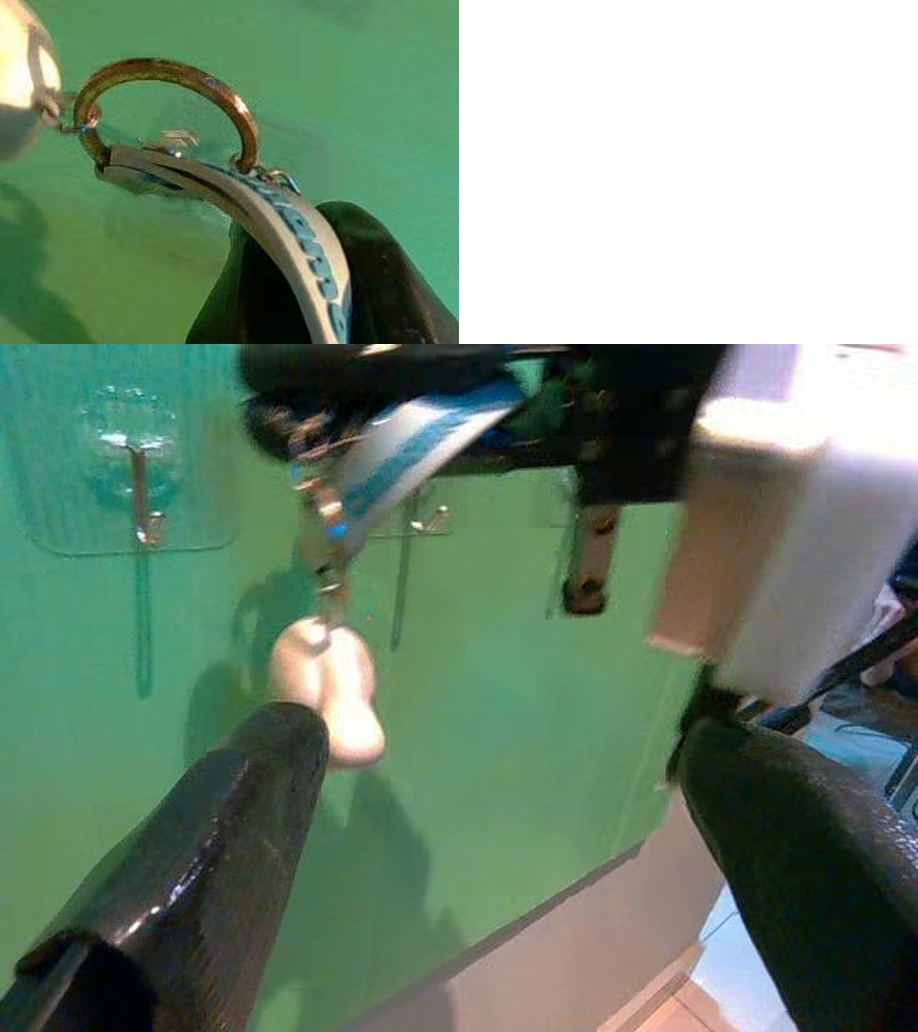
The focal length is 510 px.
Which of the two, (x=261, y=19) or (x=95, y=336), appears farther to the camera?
(x=261, y=19)

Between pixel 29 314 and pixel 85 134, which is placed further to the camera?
pixel 29 314

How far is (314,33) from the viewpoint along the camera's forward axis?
0.192 meters

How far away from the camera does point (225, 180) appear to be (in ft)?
0.235

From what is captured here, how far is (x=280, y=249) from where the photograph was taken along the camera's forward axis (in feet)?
0.209

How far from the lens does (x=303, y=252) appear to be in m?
0.064

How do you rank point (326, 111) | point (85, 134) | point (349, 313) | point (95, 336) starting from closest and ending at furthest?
point (349, 313) < point (85, 134) < point (95, 336) < point (326, 111)

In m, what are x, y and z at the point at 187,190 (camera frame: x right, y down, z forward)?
(-0.006, 0.003, 0.077)

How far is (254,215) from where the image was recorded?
6.7cm

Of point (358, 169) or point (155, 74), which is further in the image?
point (358, 169)

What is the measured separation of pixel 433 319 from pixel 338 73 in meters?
0.135

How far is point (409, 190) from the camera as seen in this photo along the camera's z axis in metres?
0.167

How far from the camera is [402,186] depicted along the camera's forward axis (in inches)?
6.59

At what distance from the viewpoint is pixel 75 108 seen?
0.091 metres

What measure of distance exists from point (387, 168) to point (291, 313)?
0.117m

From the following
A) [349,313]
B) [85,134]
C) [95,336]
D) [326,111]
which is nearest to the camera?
[349,313]

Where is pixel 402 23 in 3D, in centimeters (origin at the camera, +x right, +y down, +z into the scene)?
(6.9, -6.0, 20.0)

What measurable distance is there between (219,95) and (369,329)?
5.0 centimetres

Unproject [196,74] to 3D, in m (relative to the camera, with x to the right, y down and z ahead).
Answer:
(-0.006, -0.018, 0.092)

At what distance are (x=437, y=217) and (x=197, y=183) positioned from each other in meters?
0.117

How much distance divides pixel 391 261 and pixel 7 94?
0.257 ft

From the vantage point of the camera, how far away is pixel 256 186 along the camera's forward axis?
0.232ft

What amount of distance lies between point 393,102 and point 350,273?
0.423ft
